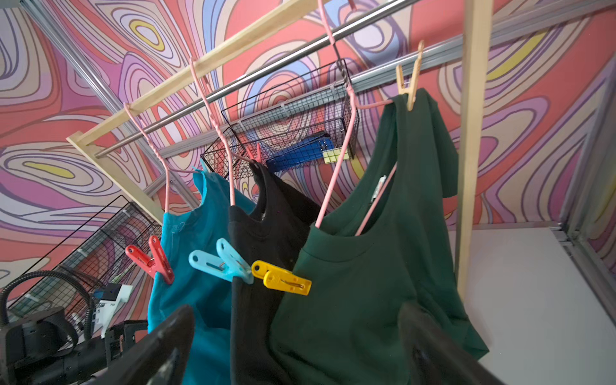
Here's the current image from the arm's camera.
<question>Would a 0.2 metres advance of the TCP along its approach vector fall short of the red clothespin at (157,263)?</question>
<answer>No.</answer>
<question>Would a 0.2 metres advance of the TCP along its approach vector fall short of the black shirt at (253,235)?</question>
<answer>No.</answer>
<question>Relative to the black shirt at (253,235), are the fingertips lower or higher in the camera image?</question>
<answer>The fingertips are lower in the camera image.</answer>
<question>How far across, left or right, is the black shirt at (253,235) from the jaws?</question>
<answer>0.053 metres to the left or so.</answer>
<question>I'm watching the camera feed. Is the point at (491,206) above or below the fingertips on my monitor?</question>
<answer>The point at (491,206) appears above the fingertips in the camera image.</answer>
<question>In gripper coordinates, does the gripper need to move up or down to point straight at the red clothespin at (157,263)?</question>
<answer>It's down in the gripper's frame.</answer>
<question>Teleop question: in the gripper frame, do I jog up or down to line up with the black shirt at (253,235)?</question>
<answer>It's down.</answer>
